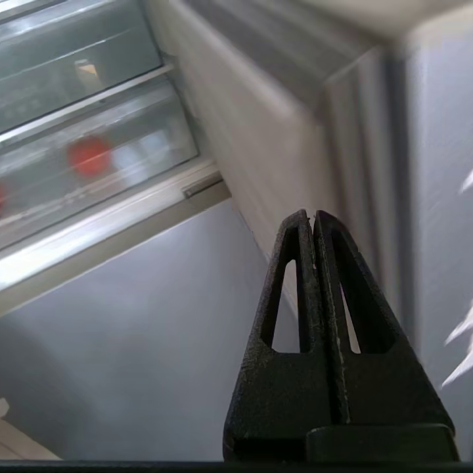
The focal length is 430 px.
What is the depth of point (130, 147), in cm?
72.1
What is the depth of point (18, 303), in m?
0.69
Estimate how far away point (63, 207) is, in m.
0.72
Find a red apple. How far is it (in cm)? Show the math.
Pixel: (88, 153)
Endpoints: (89, 136), (89, 176)
Size in the image = 176 − 136 = 40 px
True size ≈ 6.5 cm
Depth = focal length × true size ÷ size in the image = 430 × 6.5 ÷ 40 = 69.9 cm
